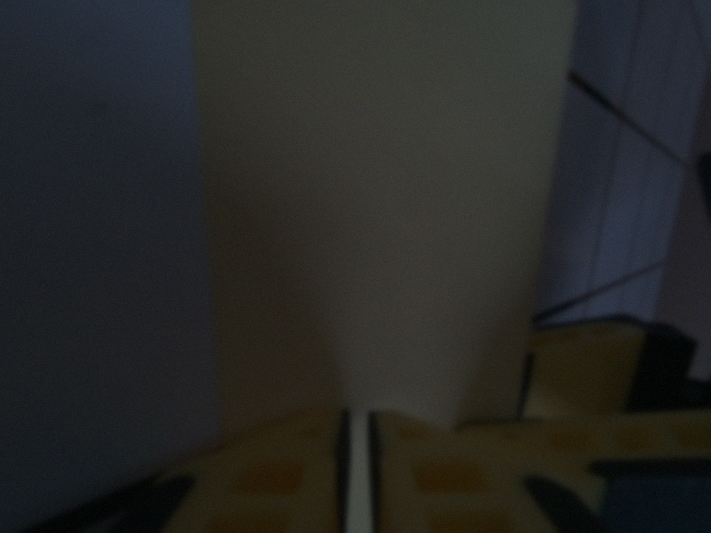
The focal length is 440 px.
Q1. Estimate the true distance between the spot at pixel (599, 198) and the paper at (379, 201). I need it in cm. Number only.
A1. 18.7

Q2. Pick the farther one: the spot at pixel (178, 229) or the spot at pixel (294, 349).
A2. spot at pixel (294, 349)

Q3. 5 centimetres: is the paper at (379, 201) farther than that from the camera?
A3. Yes.

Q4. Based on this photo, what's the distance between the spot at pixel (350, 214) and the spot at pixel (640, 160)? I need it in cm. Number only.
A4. 28.1

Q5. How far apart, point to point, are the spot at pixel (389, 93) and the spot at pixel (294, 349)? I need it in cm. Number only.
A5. 5.7

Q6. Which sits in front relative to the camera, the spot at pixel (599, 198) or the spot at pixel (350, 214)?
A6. spot at pixel (350, 214)

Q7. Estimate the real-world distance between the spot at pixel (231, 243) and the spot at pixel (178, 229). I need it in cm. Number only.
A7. 1.0

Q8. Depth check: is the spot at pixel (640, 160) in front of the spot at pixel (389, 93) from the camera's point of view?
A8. No.

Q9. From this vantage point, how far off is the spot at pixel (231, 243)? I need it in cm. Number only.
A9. 7.4

